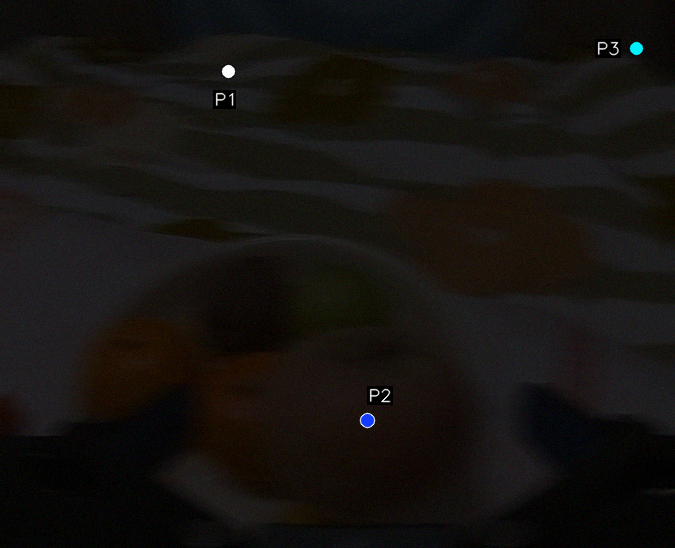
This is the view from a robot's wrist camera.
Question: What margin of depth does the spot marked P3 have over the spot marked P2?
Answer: Approx. 796 mm.

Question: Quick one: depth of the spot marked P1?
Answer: Approx. 1108 mm.

